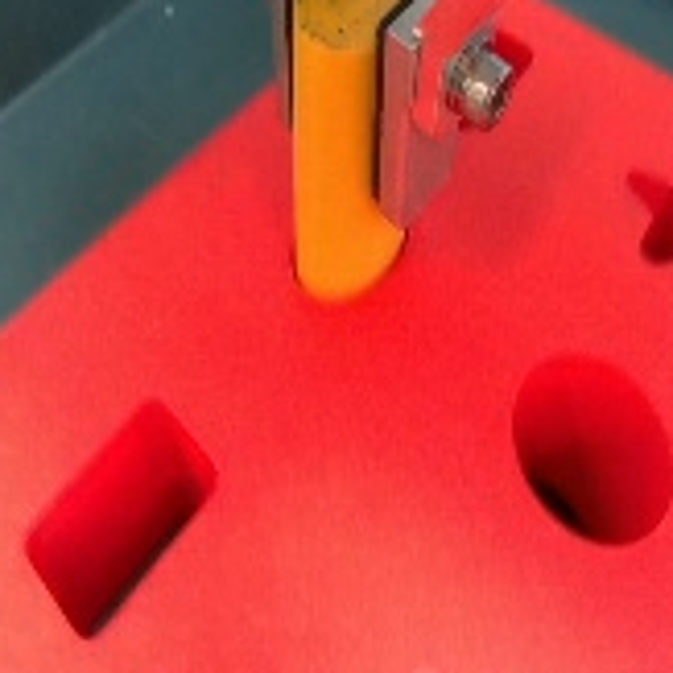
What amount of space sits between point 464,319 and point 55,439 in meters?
0.09

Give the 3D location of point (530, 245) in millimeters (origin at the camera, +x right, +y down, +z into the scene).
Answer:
(50, -18, 167)

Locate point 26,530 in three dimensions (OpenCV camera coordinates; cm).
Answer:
(-6.2, 2.9, 12.9)

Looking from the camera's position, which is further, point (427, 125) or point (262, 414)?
point (262, 414)

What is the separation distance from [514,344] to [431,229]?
3.2 cm

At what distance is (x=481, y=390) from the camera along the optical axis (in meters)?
0.15

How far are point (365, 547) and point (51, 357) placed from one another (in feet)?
0.26

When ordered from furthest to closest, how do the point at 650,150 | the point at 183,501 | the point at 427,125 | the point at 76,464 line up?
the point at 650,150 > the point at 183,501 > the point at 76,464 > the point at 427,125

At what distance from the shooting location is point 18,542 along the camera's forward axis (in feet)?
0.42

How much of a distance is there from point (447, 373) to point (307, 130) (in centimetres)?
5.3

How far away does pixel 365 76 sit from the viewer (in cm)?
11.6

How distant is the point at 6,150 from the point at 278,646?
0.648 feet

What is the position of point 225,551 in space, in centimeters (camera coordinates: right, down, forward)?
(-2.2, 3.1, 12.9)

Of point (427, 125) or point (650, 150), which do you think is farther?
point (650, 150)

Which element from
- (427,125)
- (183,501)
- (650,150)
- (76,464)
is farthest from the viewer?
(650,150)

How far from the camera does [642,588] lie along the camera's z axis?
0.13 metres

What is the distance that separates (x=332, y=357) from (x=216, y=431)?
29 mm

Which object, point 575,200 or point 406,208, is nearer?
point 406,208

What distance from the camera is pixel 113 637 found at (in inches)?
4.88

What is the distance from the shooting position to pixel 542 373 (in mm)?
152

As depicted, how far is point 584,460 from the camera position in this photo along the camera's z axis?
16.9 centimetres

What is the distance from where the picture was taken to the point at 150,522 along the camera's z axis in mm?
155

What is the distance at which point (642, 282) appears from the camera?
6.39 inches
